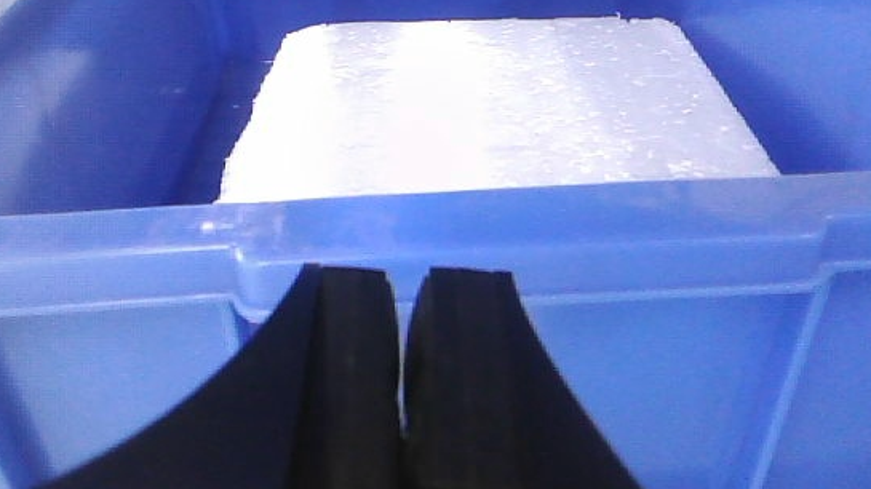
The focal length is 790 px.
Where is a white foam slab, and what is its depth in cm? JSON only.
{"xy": [494, 104], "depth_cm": 39.8}
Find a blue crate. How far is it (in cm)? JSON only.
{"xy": [416, 232], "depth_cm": 15.1}
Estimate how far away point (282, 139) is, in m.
0.377
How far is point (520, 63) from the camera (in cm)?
44.1
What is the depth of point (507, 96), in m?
0.405
